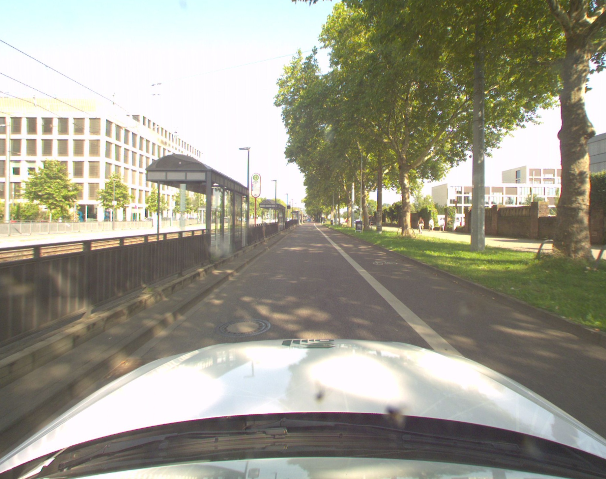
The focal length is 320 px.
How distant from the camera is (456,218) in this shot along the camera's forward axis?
35.3 metres

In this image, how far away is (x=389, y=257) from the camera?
12378 mm

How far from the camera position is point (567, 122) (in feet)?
27.3

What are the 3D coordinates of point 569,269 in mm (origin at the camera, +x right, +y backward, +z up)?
(6436, -7771, -706)

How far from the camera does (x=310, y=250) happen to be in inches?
615

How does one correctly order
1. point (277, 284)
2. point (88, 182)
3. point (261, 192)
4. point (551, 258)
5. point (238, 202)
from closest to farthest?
point (277, 284) → point (551, 258) → point (238, 202) → point (261, 192) → point (88, 182)

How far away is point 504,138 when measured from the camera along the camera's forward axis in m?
25.5

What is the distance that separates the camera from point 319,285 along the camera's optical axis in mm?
7282

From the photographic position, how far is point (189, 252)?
7.23 metres

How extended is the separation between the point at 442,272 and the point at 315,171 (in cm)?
3012

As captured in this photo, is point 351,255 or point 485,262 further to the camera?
point 351,255

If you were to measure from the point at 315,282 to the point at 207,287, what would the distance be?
2521mm

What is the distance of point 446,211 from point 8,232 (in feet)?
124

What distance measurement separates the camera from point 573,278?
7.18 m

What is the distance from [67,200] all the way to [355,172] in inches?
1313

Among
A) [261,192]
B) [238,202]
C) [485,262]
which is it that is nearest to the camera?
[485,262]

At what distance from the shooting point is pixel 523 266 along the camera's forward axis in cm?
868

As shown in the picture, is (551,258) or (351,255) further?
(351,255)

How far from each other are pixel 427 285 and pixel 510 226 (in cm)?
2194

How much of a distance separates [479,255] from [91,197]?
6137 cm

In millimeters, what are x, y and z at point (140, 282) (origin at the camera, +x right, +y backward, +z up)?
(-2603, -5187, -671)

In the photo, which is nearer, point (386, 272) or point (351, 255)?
point (386, 272)

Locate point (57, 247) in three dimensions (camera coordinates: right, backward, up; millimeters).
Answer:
(-12317, -16155, -388)
